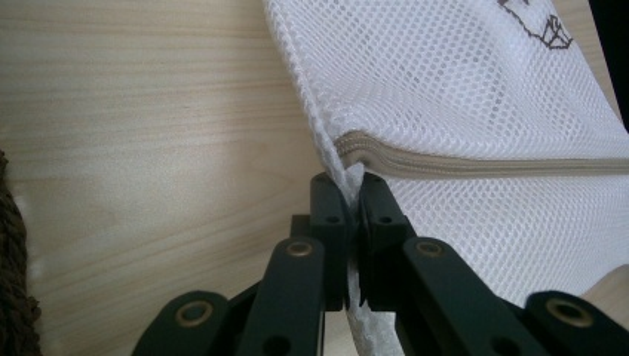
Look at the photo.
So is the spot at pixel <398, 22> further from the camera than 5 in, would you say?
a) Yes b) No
a
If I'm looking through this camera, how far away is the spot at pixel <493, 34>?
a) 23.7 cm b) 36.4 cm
a
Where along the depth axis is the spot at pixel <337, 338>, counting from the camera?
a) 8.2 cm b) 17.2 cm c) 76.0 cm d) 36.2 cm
b
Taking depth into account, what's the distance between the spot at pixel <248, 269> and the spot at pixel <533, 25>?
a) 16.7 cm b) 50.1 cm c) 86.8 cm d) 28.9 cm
d
